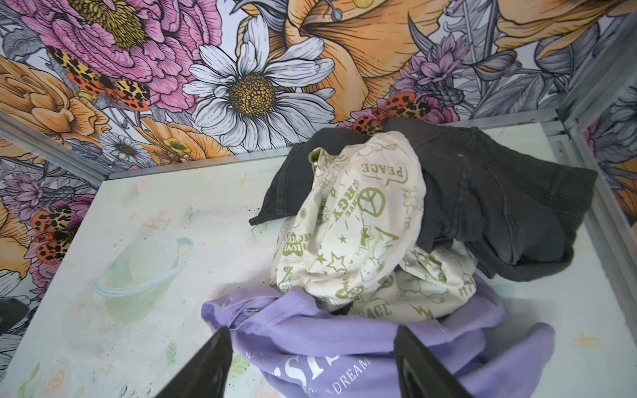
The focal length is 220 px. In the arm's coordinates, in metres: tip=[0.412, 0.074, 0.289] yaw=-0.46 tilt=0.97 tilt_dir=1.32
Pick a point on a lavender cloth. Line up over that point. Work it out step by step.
Lavender cloth: pixel (362, 344)
Where the gripper would land: (353, 333)
Error right in the picture ≈ 0.007 m
Error up in the picture ≈ -0.009 m
Picture right, in the arm's axes = (cos(yaw), sin(yaw)) = (cos(-0.46), sin(-0.46)) = (0.896, -0.444)
Picture up, in the arm's axes = (-sin(yaw), cos(yaw)) = (0.444, 0.896)
Move = error right × picture right + error up × picture up = 0.007 × (0.896, -0.444) + (-0.009) × (0.444, 0.896) = (0.002, -0.011) m
Target = tip + move = (0.412, 0.074) + (0.002, -0.011) = (0.414, 0.063) m
Distance to move = √(0.002² + (-0.011)²) = 0.011 m
Lined up before moving (within 0.02 m)? 0.011 < 0.02, so yes
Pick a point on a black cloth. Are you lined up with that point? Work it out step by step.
Black cloth: pixel (499, 206)
Where the gripper would land: (353, 333)
Error right in the picture ≈ 0.163 m
Error up in the picture ≈ 0.111 m
Picture right, in the arm's axes = (cos(yaw), sin(yaw)) = (cos(-0.46), sin(-0.46)) = (0.896, -0.444)
Picture up, in the arm's axes = (-sin(yaw), cos(yaw)) = (0.444, 0.896)
Move = error right × picture right + error up × picture up = 0.163 × (0.896, -0.444) + 0.111 × (0.444, 0.896) = (0.195, 0.027) m
Target = tip + move = (0.412, 0.074) + (0.195, 0.027) = (0.607, 0.101) m
Distance to move = √(0.195² + 0.027²) = 0.197 m
Lined up (within 0.02 m)? 0.197 ≥ 0.02, so no
